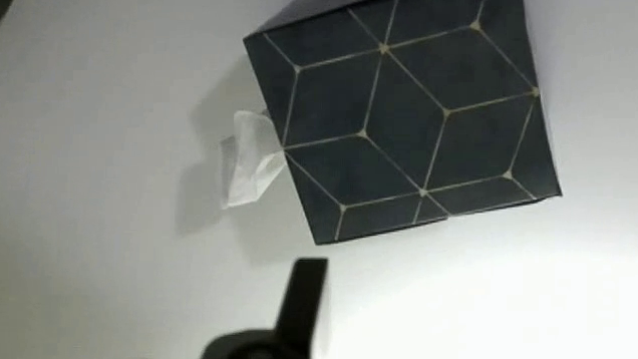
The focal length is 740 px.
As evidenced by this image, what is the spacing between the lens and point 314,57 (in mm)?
346

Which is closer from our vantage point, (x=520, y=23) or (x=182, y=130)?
(x=520, y=23)

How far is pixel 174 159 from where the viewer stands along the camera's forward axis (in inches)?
20.18

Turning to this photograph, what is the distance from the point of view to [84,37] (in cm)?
48.9

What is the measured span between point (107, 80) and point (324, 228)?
0.203m

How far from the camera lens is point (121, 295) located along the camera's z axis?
22.43 inches

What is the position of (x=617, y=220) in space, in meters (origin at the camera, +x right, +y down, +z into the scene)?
(0.195, 0.026, 0.465)

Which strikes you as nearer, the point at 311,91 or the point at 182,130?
the point at 311,91

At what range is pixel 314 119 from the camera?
35.8 centimetres

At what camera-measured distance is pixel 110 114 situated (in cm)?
50.7

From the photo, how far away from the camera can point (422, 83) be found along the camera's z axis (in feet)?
1.114

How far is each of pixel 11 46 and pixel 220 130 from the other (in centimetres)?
14.4

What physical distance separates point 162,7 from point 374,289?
23.6 cm

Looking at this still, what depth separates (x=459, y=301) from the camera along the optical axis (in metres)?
0.515

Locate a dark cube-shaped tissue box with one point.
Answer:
(409,106)

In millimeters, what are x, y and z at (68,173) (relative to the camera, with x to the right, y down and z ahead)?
(-174, -3, 534)

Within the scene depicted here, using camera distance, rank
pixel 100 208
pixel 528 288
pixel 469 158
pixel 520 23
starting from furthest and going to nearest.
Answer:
pixel 100 208
pixel 528 288
pixel 469 158
pixel 520 23

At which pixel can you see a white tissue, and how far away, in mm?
[252, 160], 500 mm

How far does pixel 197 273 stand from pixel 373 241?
0.136m
